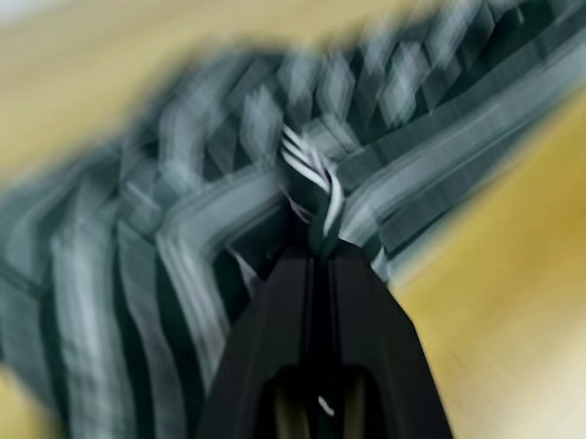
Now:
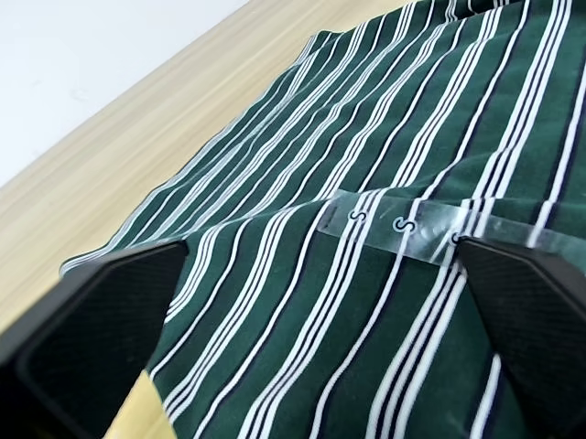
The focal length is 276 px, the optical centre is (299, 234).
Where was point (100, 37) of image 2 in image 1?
out of view
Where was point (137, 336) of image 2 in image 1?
on the gripper
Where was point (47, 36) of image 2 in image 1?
out of view
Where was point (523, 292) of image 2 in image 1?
on the gripper
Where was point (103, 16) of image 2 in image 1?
out of view
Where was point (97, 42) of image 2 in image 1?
out of view
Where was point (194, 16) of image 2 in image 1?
out of view
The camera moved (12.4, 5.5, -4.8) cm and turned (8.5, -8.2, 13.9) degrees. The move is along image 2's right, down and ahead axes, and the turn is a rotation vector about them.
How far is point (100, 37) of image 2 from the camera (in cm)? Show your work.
In image 1: out of view, so can't triangulate
Depth ≈ 49.0 cm
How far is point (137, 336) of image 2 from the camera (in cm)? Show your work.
In image 1: it moves with the camera, so can't triangulate
Depth ≈ 6.9 cm
